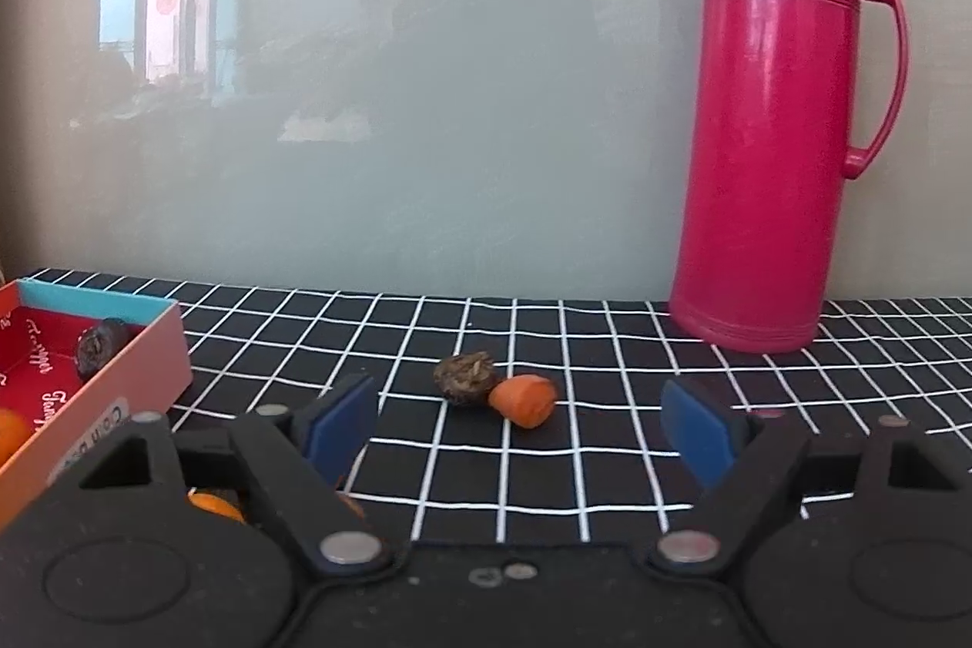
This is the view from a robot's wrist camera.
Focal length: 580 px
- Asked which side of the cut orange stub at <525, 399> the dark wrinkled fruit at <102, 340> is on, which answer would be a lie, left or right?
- Right
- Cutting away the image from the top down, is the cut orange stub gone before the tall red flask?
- No
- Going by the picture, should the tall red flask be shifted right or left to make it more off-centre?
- Right
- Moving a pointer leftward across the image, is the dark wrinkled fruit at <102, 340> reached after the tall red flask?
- Yes
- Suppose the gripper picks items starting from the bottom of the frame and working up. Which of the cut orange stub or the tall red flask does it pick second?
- The tall red flask
